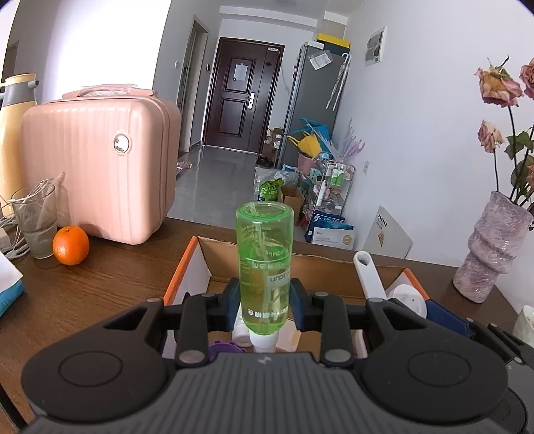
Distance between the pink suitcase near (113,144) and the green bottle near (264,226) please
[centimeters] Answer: 28.8 cm.
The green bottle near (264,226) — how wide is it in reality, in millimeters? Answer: 26 mm.
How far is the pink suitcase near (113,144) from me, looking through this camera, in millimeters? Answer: 283 mm.
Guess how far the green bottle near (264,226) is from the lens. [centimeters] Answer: 11.4 cm.
